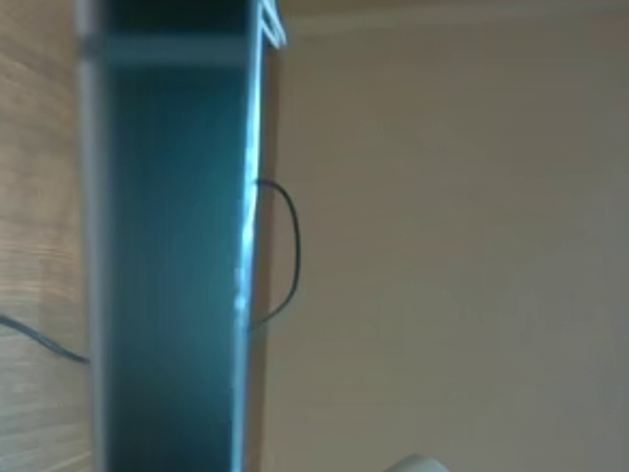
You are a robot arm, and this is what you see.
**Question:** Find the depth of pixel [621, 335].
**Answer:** 33 in

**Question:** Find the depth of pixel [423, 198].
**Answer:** 36 in

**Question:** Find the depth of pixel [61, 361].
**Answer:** 18 in

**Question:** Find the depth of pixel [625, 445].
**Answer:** 33 in

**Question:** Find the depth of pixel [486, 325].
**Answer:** 35 in

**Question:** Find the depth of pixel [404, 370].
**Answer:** 35 in

